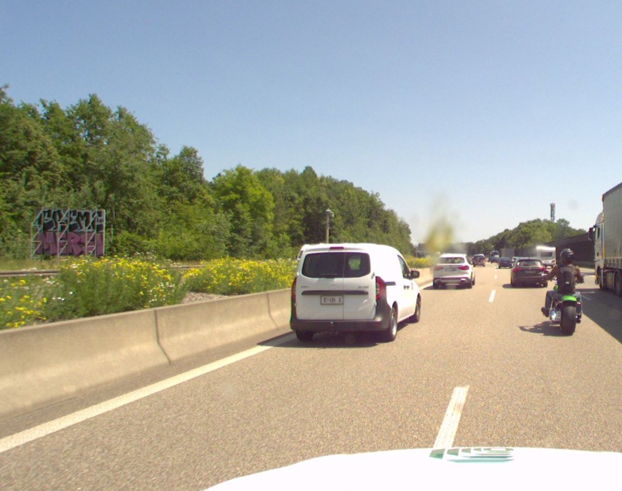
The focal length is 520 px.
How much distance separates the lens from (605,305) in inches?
545

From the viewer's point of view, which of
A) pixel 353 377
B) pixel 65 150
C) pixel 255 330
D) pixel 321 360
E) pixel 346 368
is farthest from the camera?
pixel 65 150

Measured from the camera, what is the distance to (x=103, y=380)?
23.5ft

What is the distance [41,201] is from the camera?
44.0 metres

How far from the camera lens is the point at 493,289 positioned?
893 inches

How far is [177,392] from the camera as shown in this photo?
6613mm

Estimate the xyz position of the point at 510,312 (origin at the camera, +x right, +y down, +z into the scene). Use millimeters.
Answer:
(5357, 1793, 13080)

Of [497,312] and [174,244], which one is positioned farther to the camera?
[174,244]

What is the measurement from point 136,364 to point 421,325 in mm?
5940

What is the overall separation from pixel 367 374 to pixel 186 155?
70.9 metres

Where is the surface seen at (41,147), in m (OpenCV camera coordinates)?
(-21.49, -8.23, 53.00)

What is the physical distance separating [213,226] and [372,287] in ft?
175

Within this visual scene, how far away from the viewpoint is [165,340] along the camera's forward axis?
27.9 feet

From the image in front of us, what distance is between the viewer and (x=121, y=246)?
2193 inches

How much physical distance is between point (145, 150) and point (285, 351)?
58214 millimetres

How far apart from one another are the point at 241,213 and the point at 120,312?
65.0 metres

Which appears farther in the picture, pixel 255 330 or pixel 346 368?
pixel 255 330

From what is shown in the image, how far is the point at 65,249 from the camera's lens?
126ft

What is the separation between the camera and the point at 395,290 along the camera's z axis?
9.67m

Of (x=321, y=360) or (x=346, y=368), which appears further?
(x=321, y=360)

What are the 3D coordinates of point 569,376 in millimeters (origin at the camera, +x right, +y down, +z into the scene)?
(3155, 1607, 5767)

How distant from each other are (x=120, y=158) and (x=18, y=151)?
23.4 ft

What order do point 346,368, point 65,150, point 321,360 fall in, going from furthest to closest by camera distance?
point 65,150
point 321,360
point 346,368
